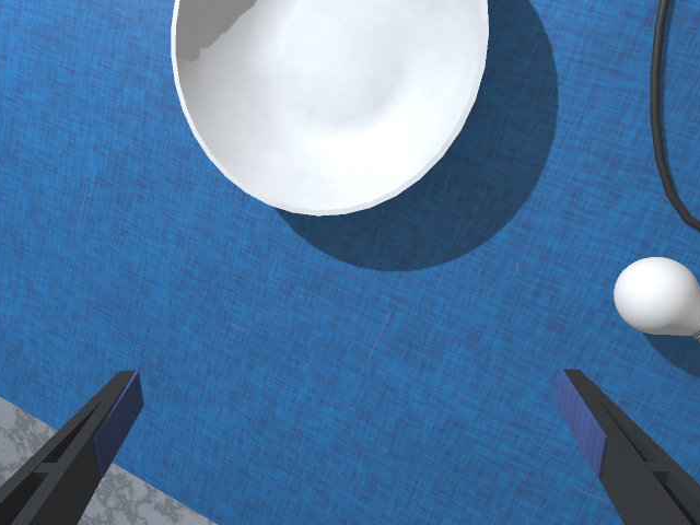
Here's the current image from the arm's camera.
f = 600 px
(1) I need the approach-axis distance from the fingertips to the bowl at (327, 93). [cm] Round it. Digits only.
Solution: 25
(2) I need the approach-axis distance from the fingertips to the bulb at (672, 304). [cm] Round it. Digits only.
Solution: 14
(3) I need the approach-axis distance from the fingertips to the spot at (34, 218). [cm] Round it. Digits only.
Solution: 32
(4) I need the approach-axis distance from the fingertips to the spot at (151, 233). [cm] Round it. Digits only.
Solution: 29
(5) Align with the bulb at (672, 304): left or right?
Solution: right
